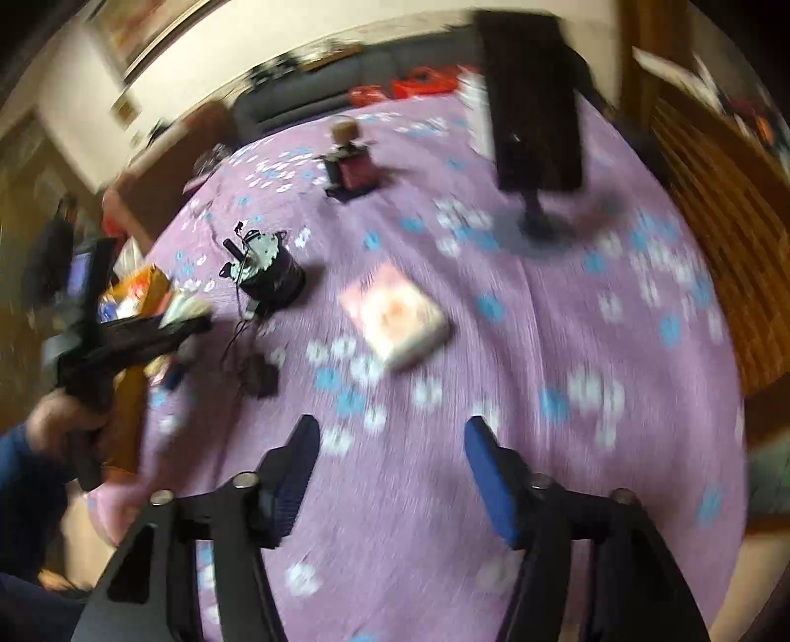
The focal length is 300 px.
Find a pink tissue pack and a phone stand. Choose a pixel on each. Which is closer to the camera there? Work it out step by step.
Pink tissue pack: pixel (397, 316), depth: about 21.3 cm
Phone stand: pixel (535, 114), depth: about 15.8 cm
Depths: 15.8 < 21.3
Answer: phone stand
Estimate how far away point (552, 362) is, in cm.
19.1
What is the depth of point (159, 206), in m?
1.079
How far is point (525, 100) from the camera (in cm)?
15.3
